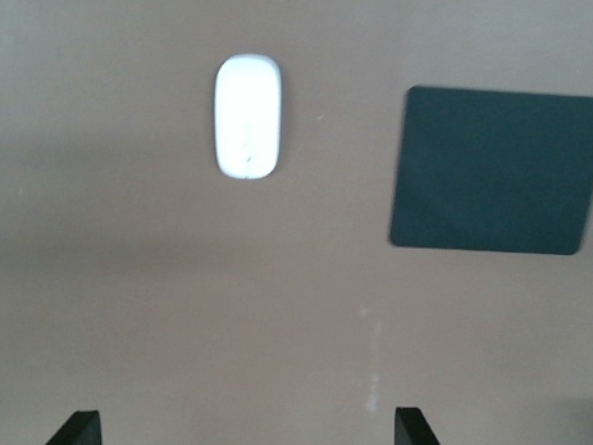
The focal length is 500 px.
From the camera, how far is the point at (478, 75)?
~47.5 centimetres
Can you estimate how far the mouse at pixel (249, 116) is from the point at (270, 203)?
~9.0 centimetres
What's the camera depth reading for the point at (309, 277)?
~52.9 centimetres
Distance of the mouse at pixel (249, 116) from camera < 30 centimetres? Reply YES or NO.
NO
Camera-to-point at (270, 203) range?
~50.4 centimetres
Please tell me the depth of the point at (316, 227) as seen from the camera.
~51.3 centimetres
